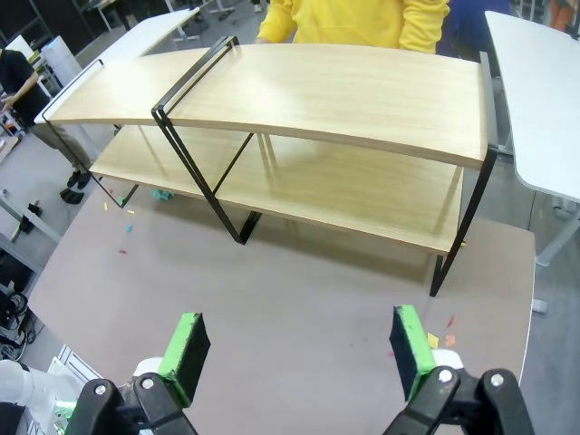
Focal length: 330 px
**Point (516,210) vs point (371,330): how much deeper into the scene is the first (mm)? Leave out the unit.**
739

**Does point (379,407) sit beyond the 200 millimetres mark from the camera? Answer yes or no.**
Yes

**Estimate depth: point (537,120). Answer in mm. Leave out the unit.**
695

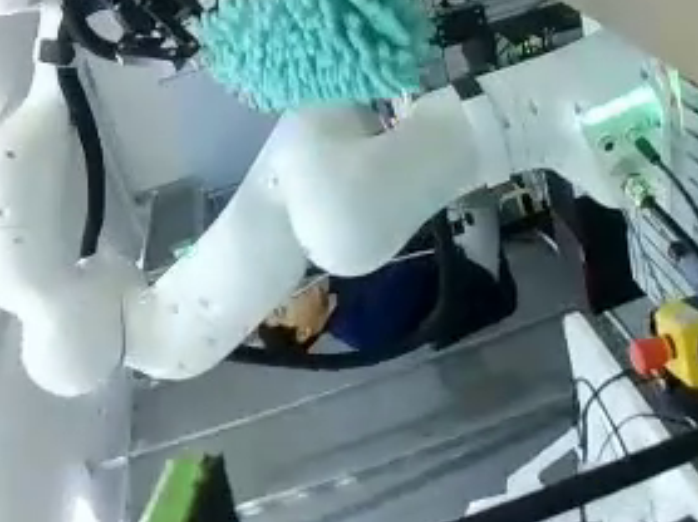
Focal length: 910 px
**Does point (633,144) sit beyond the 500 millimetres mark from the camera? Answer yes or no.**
Yes

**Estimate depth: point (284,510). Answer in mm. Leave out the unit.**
4504

